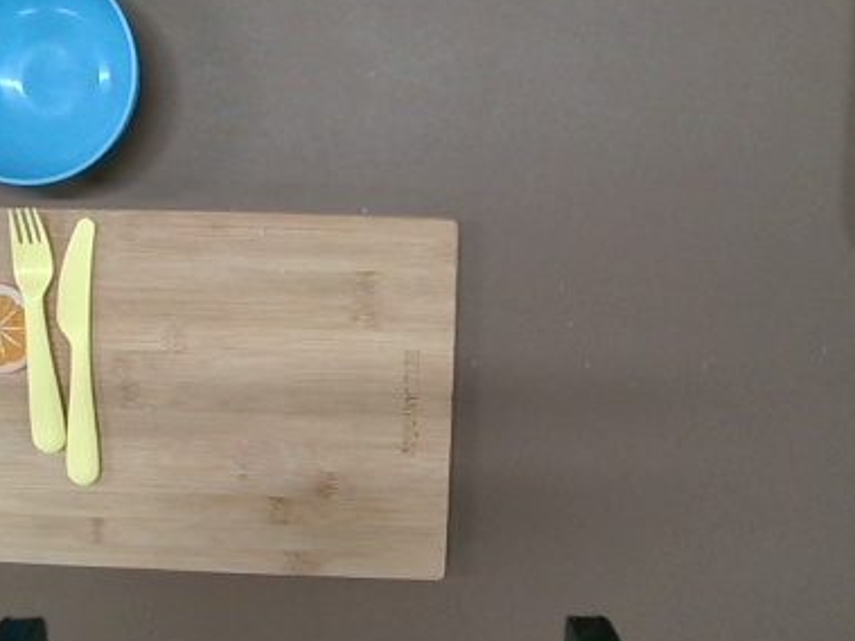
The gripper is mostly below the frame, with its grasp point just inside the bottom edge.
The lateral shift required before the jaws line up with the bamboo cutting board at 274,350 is 47 mm to the left.
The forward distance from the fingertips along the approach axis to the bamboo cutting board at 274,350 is 391 mm.
